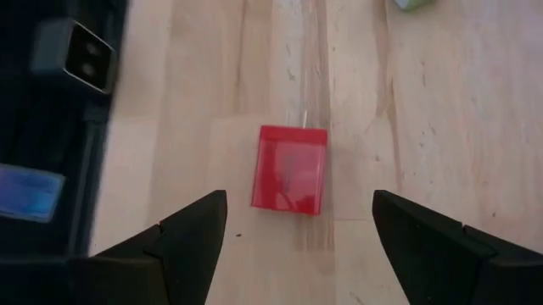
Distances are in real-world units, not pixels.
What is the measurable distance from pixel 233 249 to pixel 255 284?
0.028 m

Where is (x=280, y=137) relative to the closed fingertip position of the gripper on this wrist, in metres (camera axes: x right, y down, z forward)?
(-0.006, -0.029, 0.068)

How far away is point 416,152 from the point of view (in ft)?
0.627

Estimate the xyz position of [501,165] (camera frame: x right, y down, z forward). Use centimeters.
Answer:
(15.3, 0.8, 18.1)

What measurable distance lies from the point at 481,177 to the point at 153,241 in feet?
0.672

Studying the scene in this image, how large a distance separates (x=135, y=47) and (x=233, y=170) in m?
0.153

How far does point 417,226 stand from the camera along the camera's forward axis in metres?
0.077

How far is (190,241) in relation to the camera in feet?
0.233

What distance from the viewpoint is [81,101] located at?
0.780ft

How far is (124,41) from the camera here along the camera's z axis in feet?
0.828

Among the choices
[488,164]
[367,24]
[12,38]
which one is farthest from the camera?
[12,38]

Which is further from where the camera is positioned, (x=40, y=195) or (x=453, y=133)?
(x=40, y=195)

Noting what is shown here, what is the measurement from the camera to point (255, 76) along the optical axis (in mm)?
223

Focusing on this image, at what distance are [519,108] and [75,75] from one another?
320mm

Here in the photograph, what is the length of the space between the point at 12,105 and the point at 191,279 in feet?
0.956

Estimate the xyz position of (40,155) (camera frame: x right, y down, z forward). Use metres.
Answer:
(-0.201, 0.002, 0.234)

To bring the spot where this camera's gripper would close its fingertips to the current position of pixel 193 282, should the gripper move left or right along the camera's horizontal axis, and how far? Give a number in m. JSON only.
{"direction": "left", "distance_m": 0.032}

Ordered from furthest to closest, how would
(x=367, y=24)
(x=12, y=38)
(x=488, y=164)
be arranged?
(x=12, y=38), (x=367, y=24), (x=488, y=164)

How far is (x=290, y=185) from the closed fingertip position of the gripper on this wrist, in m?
0.059

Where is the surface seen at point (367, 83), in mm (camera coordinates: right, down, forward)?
(72, -54, 208)

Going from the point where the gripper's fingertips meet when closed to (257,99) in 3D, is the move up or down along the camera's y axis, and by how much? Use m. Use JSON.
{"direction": "up", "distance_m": 0.062}

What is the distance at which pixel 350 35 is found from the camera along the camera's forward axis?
0.220 metres

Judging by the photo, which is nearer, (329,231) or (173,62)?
(329,231)

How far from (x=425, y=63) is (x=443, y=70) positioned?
13mm

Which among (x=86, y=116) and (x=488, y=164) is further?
(x=86, y=116)

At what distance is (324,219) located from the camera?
0.189 meters

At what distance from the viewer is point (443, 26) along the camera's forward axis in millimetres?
210
